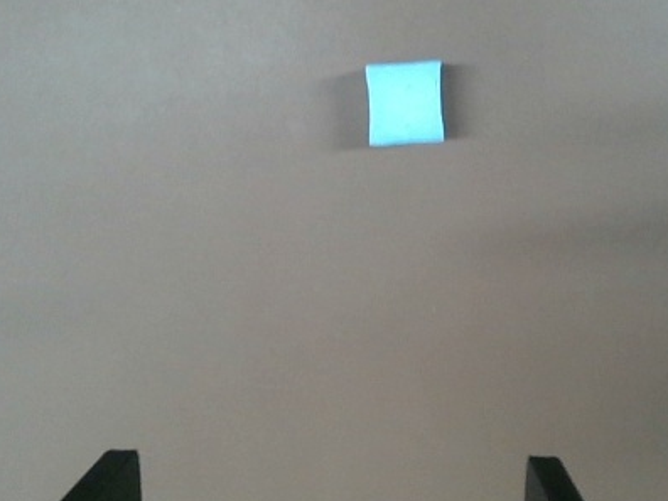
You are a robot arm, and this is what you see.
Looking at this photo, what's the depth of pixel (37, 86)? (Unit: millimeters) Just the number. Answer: 594
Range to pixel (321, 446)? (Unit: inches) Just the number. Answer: 25.7
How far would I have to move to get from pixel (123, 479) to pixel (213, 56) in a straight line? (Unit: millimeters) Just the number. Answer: 479
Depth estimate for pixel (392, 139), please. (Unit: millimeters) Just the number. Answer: 546
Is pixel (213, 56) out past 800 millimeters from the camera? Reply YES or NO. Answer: NO
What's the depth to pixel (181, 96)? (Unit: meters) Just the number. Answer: 0.581
